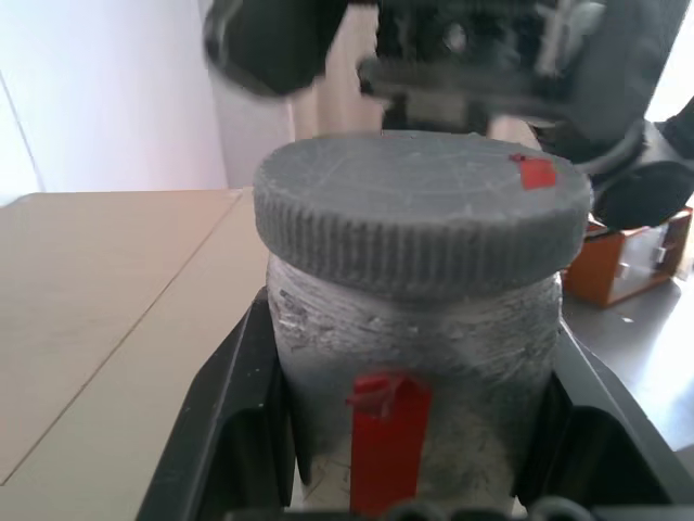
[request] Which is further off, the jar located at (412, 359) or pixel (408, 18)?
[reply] pixel (408, 18)
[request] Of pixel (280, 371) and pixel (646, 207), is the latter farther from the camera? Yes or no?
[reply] Yes
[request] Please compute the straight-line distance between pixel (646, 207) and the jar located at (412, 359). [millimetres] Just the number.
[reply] 287
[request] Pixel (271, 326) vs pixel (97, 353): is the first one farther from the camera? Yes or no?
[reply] No
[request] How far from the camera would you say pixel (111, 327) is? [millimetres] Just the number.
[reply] 376
